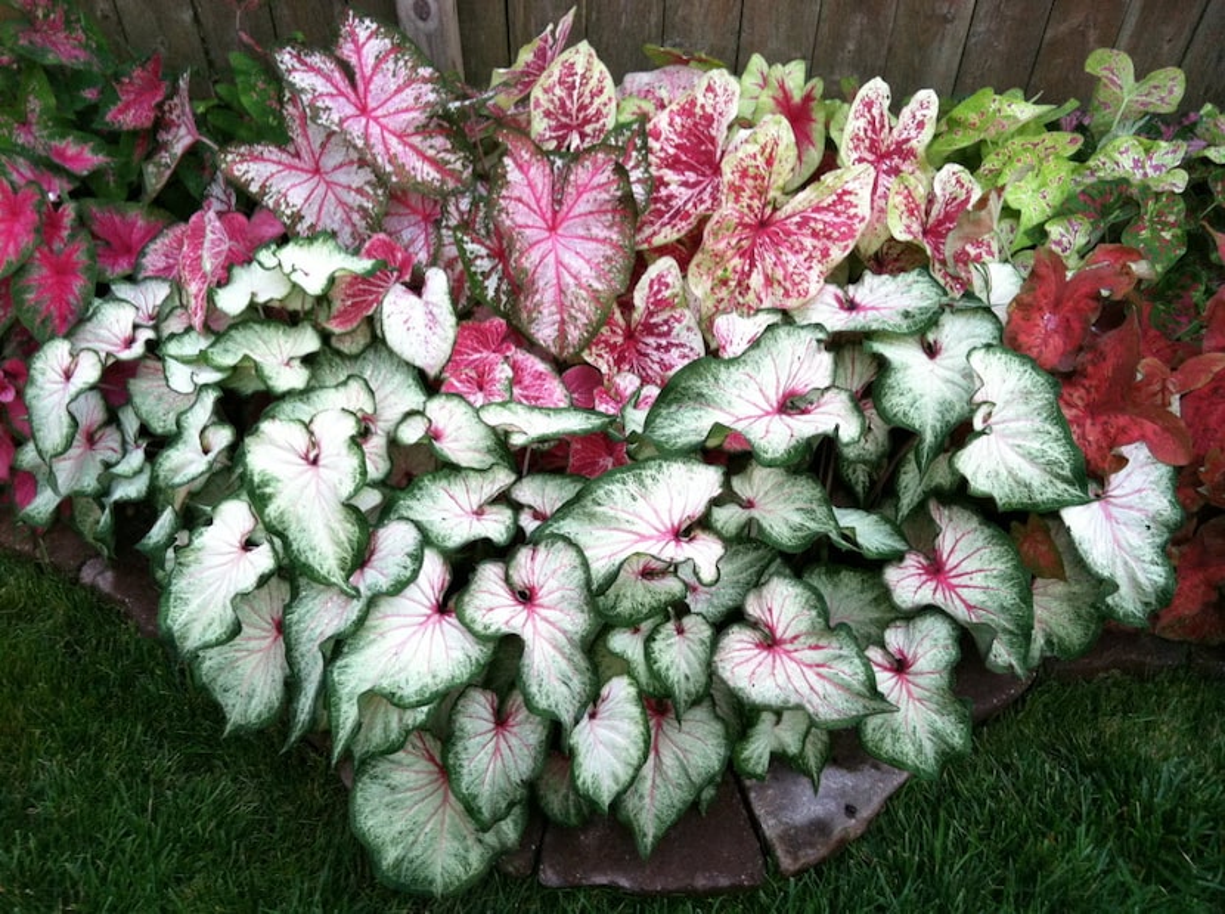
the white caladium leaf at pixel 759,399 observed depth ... 6 ft
